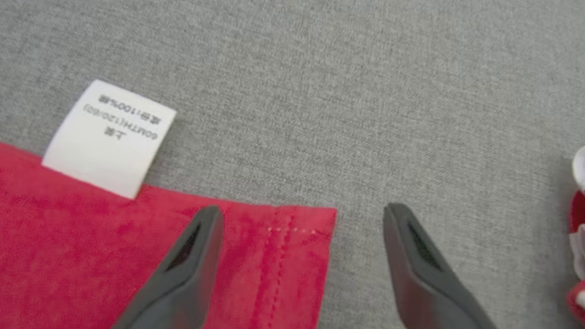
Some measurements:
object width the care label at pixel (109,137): 2.6 centimetres
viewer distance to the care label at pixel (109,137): 11.1 centimetres
